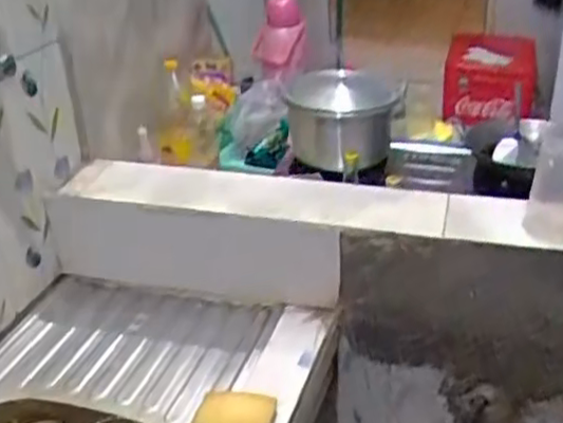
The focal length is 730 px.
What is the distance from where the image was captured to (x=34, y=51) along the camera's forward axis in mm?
1168

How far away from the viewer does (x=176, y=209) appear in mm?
1181

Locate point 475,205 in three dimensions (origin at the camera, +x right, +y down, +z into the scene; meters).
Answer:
(0.329, -0.010, 1.224)

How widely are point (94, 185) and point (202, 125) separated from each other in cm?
80.3

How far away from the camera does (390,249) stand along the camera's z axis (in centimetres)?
113.0

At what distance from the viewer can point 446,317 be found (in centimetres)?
117.3

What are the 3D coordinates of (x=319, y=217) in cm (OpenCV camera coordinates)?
(6.2, 0.9, 119.5)

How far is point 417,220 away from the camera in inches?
52.35

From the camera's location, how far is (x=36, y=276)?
1.246 m

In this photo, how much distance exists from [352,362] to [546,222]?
0.427 metres

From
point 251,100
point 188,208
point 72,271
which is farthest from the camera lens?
point 251,100

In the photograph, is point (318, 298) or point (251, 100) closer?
point (318, 298)

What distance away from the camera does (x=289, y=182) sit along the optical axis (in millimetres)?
1255

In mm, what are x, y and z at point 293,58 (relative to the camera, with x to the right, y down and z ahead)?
(39, -507, 2425)

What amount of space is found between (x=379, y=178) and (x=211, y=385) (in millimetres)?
822

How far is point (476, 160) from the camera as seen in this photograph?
67.56 inches

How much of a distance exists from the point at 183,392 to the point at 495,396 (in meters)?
0.522

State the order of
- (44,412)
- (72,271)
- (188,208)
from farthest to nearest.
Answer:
(72,271), (188,208), (44,412)

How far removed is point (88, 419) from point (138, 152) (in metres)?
1.145

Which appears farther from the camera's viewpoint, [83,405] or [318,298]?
[318,298]

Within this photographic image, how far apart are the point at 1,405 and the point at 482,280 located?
2.424 ft

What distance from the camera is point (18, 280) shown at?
1.204 m

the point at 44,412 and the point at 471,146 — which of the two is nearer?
the point at 44,412
